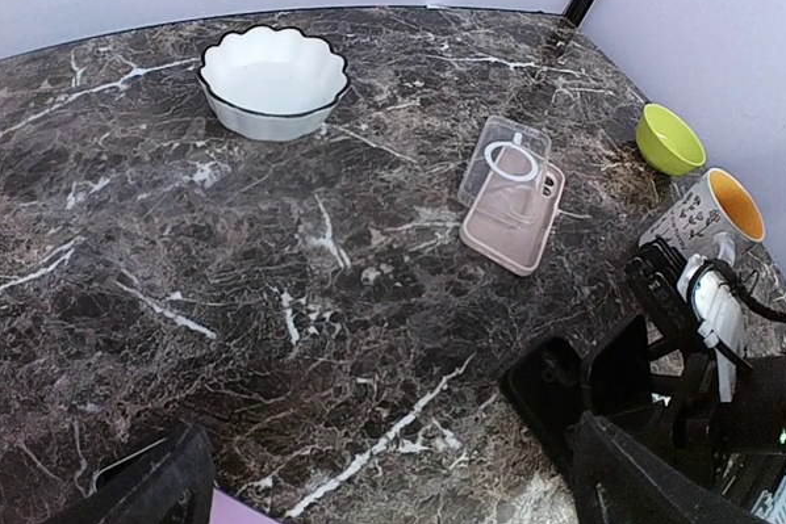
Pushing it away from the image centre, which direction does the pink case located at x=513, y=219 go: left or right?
right
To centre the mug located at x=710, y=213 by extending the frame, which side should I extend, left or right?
right
